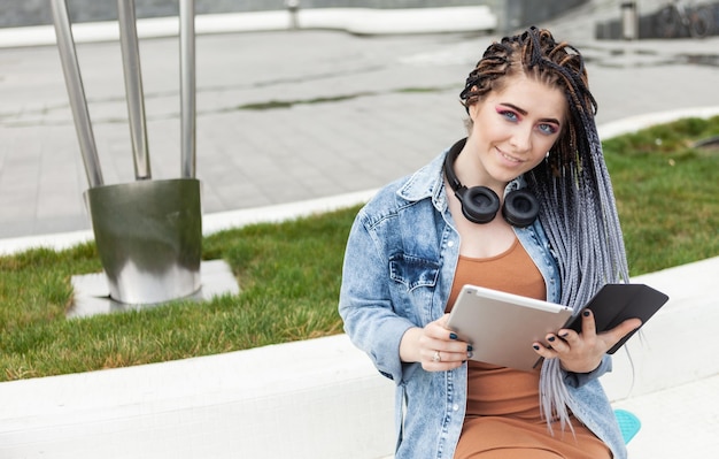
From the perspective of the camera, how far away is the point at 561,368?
223cm

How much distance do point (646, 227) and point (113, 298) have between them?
2715mm

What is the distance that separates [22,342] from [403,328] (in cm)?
198

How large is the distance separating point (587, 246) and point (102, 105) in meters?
9.01

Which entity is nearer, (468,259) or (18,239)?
(468,259)

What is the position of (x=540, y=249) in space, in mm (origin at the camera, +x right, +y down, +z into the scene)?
(413, 45, 2221)

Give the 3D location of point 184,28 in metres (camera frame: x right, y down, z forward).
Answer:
(-0.75, -0.86, 4.16)

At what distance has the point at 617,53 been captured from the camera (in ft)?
46.5

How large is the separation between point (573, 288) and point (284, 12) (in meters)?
17.2

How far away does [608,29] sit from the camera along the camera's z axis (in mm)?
16219

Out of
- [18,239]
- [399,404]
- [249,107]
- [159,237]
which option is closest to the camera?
[399,404]

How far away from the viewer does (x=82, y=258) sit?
4973mm

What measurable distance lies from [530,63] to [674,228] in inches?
130

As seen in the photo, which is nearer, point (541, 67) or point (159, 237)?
point (541, 67)

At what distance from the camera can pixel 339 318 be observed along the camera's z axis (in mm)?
3715

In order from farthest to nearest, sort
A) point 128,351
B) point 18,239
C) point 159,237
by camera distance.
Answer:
point 18,239, point 159,237, point 128,351

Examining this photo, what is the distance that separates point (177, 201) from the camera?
411cm

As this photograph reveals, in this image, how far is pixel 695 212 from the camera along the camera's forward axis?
210 inches

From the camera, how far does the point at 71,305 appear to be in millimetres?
4223

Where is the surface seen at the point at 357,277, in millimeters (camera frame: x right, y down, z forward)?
(-4, 108, 2182)

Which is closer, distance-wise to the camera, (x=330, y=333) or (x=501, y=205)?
(x=501, y=205)

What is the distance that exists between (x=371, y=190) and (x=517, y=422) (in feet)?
14.4

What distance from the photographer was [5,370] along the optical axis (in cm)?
322
